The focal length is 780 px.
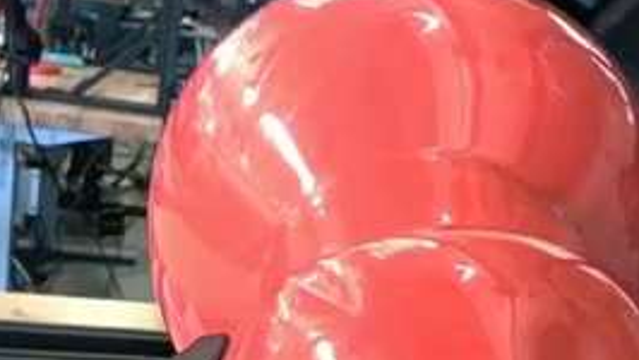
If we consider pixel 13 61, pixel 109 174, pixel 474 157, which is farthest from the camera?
pixel 109 174

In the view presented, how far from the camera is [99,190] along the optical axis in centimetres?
294.4

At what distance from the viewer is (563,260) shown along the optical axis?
0.080 metres

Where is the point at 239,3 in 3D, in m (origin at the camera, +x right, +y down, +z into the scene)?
(-0.025, -0.055, 0.250)

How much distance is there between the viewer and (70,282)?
251.6 centimetres

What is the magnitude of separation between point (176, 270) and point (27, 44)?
185.7 centimetres

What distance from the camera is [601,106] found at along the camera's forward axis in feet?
0.368

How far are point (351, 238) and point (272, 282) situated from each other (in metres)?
0.015

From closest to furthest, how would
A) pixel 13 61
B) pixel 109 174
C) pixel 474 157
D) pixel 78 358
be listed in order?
pixel 474 157 → pixel 78 358 → pixel 13 61 → pixel 109 174

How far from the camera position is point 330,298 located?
0.254ft

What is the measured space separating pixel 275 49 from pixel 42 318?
24.98 inches

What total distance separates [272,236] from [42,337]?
575 mm

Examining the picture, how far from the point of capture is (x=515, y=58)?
0.111 m

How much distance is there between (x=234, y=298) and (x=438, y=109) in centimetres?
4.0

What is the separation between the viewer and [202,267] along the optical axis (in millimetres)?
117

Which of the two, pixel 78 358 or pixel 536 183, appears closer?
pixel 536 183

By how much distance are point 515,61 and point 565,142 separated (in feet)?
0.045

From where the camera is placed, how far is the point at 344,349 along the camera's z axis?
73 mm

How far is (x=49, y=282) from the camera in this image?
2.490 meters

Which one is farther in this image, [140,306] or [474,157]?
[140,306]

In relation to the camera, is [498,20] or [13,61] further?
[13,61]

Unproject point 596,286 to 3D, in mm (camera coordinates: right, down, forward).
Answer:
(28, 11, 77)

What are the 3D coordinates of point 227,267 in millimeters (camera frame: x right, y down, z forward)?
(-13, 13, 115)
